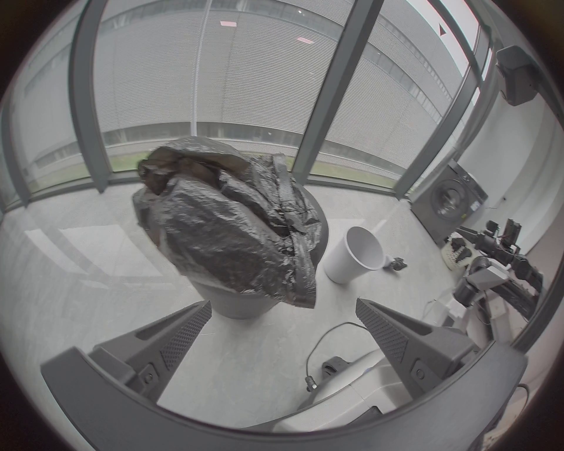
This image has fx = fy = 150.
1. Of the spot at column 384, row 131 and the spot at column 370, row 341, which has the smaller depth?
The spot at column 370, row 341
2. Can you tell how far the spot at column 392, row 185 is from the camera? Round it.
1.68 m
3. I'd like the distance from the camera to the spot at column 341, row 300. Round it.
0.68 m
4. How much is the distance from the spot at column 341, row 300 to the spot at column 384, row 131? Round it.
1.38 m
